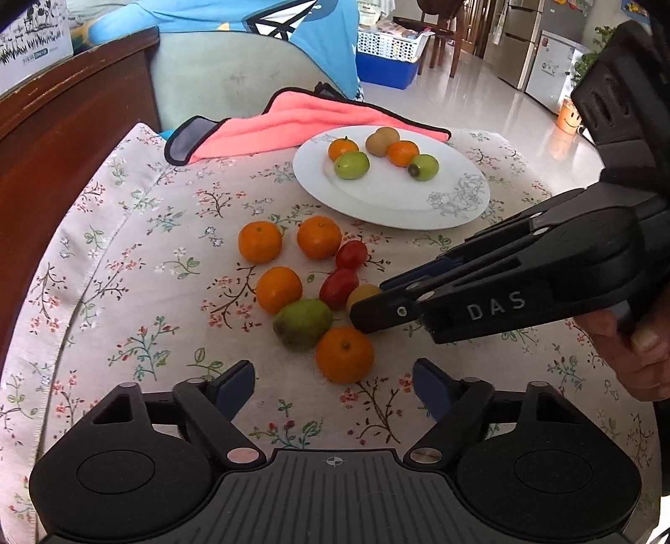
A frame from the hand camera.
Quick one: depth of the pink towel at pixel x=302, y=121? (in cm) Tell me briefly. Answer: Maybe 34.5cm.
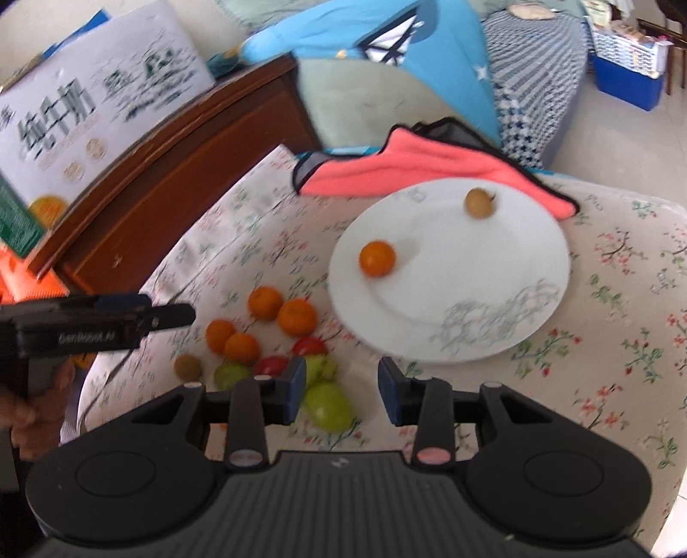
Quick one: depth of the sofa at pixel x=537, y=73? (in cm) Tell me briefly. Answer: Maybe 45.7cm.
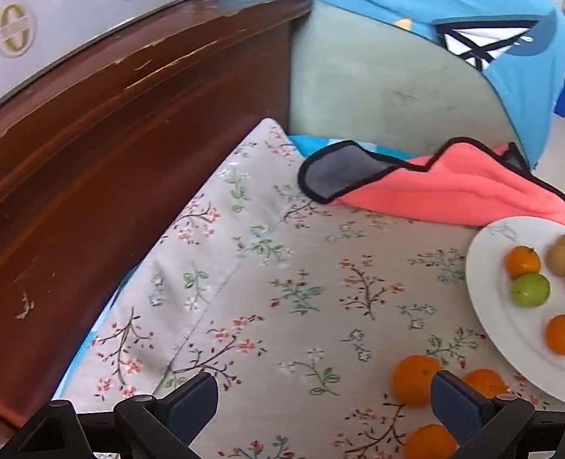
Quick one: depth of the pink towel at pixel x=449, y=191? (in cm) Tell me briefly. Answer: Maybe 34.0cm.
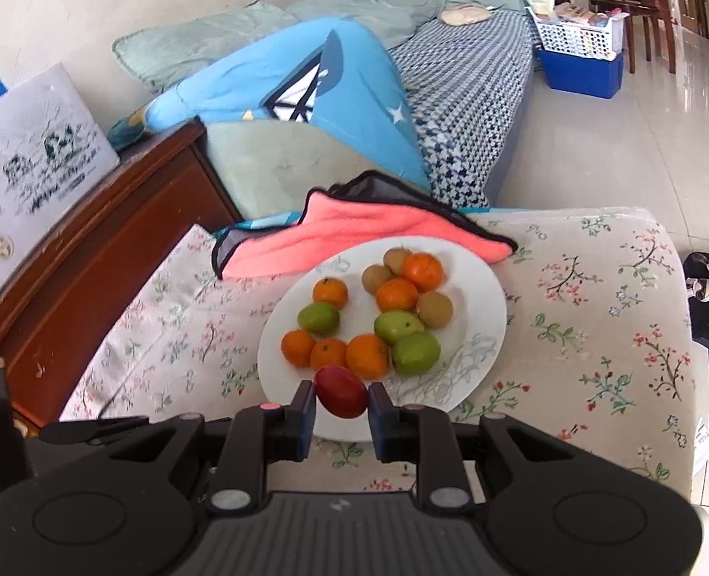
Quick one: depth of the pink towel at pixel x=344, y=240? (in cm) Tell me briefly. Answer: Maybe 38.7cm.
